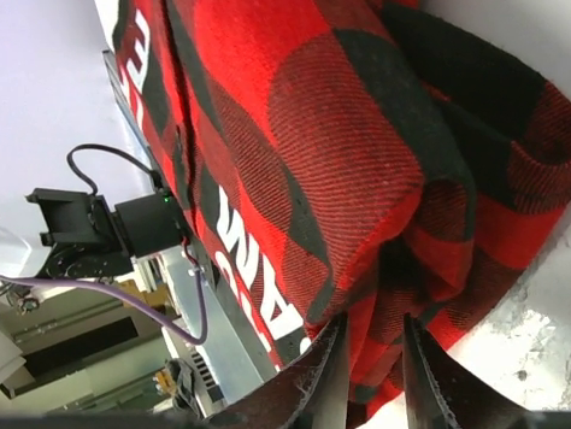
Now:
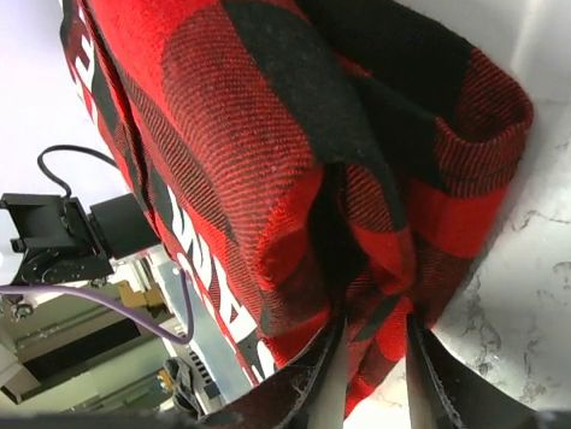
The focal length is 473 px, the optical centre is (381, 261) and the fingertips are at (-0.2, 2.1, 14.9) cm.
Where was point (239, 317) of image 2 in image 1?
[282, 315]
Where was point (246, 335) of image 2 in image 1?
[288, 332]
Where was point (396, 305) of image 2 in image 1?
[439, 311]
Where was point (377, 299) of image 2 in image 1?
[423, 305]
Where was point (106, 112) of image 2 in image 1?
[155, 113]
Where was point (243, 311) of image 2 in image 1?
[290, 309]
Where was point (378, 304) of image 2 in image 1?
[423, 309]
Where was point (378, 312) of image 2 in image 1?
[422, 317]
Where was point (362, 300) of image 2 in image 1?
[409, 305]
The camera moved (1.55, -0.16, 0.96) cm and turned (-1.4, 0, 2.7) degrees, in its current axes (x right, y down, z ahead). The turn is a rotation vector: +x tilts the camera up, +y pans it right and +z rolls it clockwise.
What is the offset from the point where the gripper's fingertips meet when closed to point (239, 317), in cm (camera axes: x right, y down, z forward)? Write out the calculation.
Same point in image 1: (282, 315)
Lens distortion: small
Corrected for the turn = (282, 315) rotated by (1.4, 0, -2.7) degrees = (285, 308)
Parallax in x = 285 - 239 = 46 px
Pixels from centre = 285 - 381 = -96 px
Depth = (focal length × move right - pixels from centre × move ahead) / parallax = (473 × 1.55 - (-96) × 0.96) / 46 = (733.15 - (-92.16)) / 46 = 825.31 / 46 = 17.9 cm
Right of the camera = (x - centre x) × depth / focal length = (239 - 381) × 17.9 / 473 = -5.4 cm
Down from the camera = (y - centre y) × depth / focal length = (317 - 261) × 17.9 / 473 = 2.1 cm
From the fingertips = (right, down, depth) - fingertips = (-5.4, 2.1, 17.9) - (-0.2, 2.1, 14.9) = (-5.2, 0.0, 3.0) cm
Would closing now pinch that exact spot? no
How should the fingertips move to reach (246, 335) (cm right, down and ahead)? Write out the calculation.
Same point in image 1: (288, 332)
Lens distortion: small
Corrected for the turn = (288, 332) rotated by (1.4, 0, -2.7) degrees = (291, 325)
Parallax in x = 291 - 246 = 45 px
Pixels from centre = 291 - 381 = -90 px
Depth = (focal length × move right - pixels from centre × move ahead) / parallax = (473 × 1.55 - (-90) × 0.96) / 45 = (733.15 - (-86.4)) / 45 = 819.55 / 45 = 18.2 cm
Right of the camera = (x - centre x) × depth / focal length = (246 - 381) × 18.2 / 473 = -5.2 cm
Down from the camera = (y - centre y) × depth / focal length = (335 - 261) × 18.2 / 473 = 2.8 cm
From the fingertips = (right, down, depth) - fingertips = (-5.2, 2.8, 18.2) - (-0.2, 2.1, 14.9) = (-5.0, 0.7, 3.3) cm
Would closing now pinch that exact spot? no
